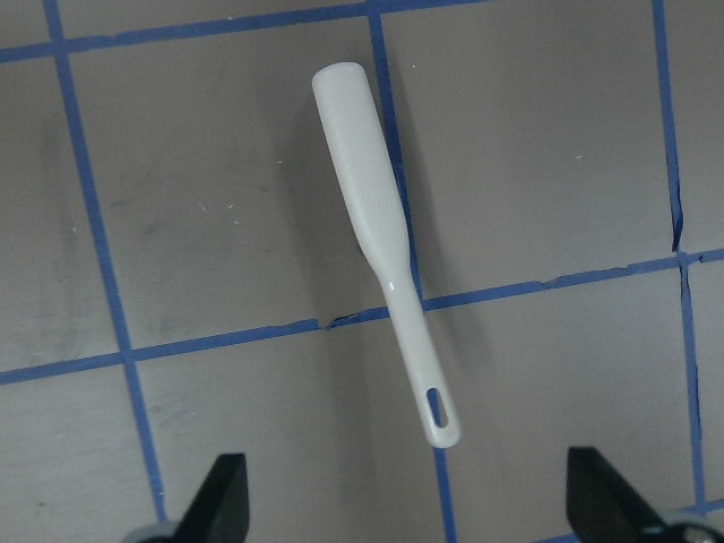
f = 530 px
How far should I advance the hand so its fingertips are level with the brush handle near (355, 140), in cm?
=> approx. 21.8 cm
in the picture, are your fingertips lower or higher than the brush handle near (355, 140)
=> lower
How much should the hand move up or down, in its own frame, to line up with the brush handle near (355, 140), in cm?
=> 12.8 cm up
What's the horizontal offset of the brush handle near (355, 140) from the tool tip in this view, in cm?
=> 2.0 cm to the left
